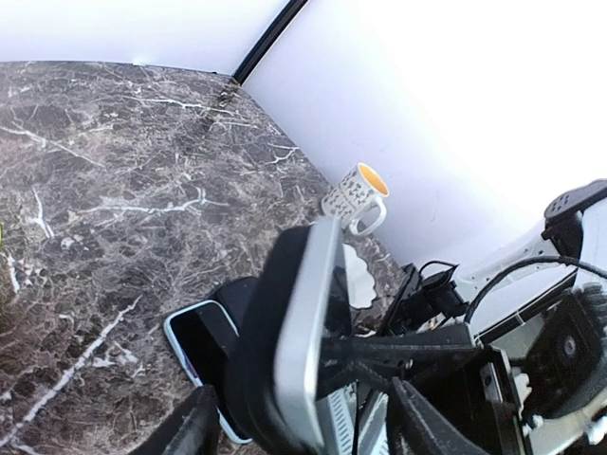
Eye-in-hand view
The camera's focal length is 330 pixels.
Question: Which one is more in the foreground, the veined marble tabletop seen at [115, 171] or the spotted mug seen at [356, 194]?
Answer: The veined marble tabletop.

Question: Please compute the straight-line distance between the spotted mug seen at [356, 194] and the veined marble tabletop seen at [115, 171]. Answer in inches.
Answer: About 16.7 inches.

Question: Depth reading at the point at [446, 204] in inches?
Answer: About 28.8 inches.

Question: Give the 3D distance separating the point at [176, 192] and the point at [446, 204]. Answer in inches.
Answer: About 24.0 inches.

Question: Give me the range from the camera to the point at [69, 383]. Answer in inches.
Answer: About 8.2 inches.

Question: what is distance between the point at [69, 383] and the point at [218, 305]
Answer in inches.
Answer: About 7.2 inches.

